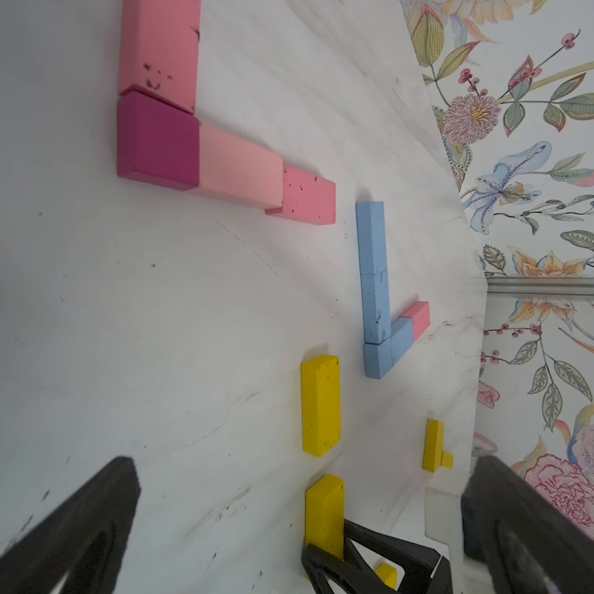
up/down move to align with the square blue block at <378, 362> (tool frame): Down by 11.9 cm
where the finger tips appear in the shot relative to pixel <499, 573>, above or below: Above
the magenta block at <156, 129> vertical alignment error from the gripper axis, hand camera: Up by 7.4 cm
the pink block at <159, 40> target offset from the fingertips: Left by 6.0 cm; up by 10.5 cm; forward by 10.8 cm
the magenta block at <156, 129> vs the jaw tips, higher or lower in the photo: Higher
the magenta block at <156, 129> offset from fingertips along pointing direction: 9.2 cm
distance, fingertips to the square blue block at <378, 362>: 23.4 cm
